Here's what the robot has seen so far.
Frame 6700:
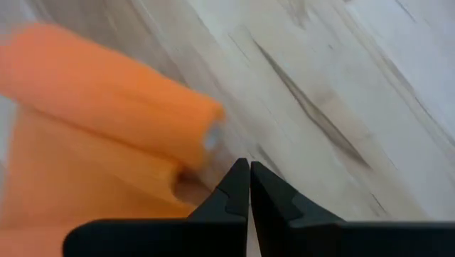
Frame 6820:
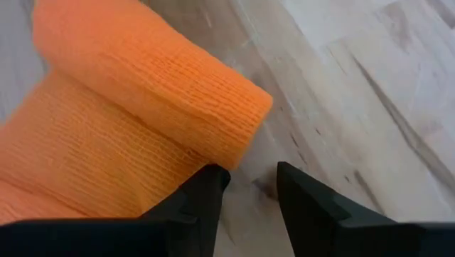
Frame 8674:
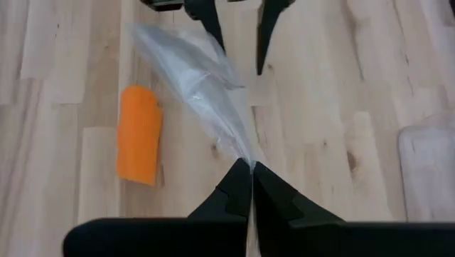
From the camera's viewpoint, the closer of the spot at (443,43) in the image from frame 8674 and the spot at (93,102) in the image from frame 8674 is the spot at (93,102) in the image from frame 8674.
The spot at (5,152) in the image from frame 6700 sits 4.7 in from the camera.
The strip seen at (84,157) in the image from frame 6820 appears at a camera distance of 4.0 in.
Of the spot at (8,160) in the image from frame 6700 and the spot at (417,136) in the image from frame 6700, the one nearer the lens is the spot at (8,160) in the image from frame 6700.
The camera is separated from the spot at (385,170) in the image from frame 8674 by 12.2 in.
